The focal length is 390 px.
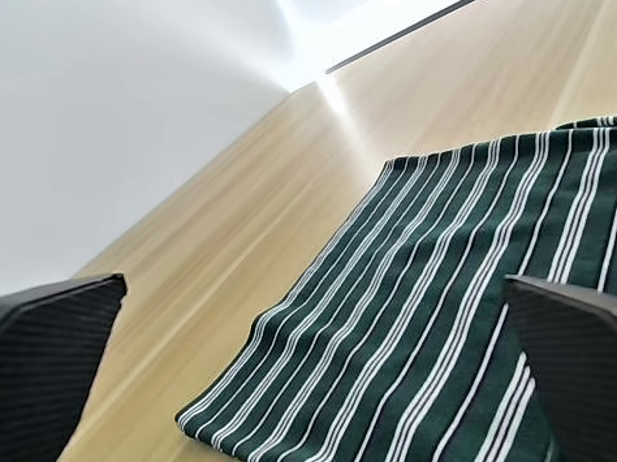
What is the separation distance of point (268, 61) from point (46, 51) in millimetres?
439

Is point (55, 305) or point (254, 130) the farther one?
point (254, 130)

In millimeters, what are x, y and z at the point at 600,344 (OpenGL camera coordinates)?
(45, -17, -60)

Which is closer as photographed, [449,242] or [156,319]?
[449,242]

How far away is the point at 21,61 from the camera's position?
0.634 m

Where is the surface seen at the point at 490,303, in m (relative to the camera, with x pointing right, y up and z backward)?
(0.093, -0.037, -0.201)

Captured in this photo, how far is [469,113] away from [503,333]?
271 mm

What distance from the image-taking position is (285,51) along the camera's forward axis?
3.091ft

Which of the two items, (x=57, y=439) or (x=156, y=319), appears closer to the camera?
(x=57, y=439)

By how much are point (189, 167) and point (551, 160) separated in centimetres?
69.1

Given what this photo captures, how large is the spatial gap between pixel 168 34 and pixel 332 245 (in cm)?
65.9

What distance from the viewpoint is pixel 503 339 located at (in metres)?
0.183

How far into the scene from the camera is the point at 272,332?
27.3cm

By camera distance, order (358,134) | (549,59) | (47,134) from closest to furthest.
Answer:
(549,59), (358,134), (47,134)

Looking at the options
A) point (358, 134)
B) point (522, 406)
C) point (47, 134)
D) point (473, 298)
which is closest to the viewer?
point (522, 406)

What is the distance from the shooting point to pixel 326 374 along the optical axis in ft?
0.720

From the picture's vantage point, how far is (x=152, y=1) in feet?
2.462

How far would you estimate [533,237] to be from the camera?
0.221 meters

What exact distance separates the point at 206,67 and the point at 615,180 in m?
0.778

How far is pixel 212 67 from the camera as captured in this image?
0.832 metres

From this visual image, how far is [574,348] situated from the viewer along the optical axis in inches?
2.61

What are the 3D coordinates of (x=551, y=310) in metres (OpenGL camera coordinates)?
(0.044, -0.014, -0.072)

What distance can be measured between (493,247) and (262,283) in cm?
19.1
